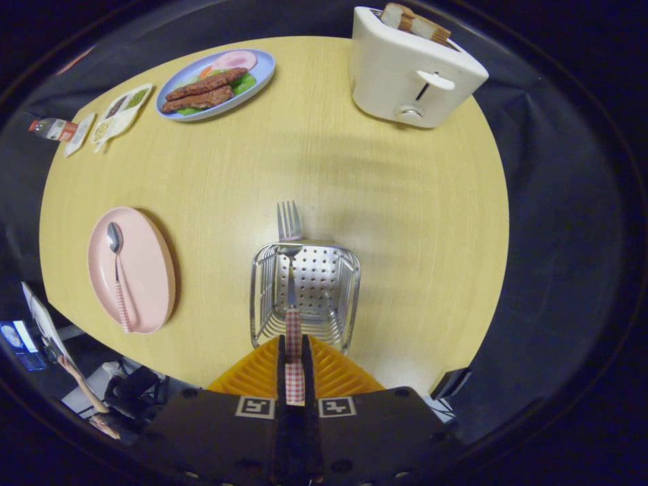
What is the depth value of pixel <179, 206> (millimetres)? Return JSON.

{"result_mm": 242}

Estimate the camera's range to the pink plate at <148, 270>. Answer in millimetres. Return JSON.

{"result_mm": 233}

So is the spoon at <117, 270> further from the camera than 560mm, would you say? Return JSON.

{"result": false}

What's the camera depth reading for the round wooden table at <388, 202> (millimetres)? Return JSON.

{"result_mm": 254}

